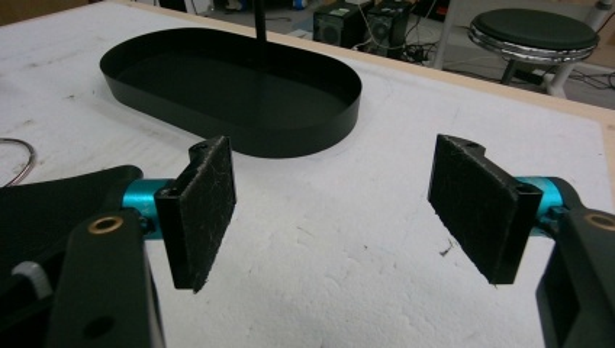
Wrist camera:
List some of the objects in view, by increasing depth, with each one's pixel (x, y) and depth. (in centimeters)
metal ring: [605, 222]; 8.0 cm
metal ring: [103, 225]; 8.1 cm
black oval metal tray: [271, 100]; 33.0 cm
black round stool: [517, 35]; 79.7 cm
metal ring: [519, 52]; 80.2 cm
black computer tower: [340, 23]; 148.5 cm
black computer tower: [388, 21]; 153.8 cm

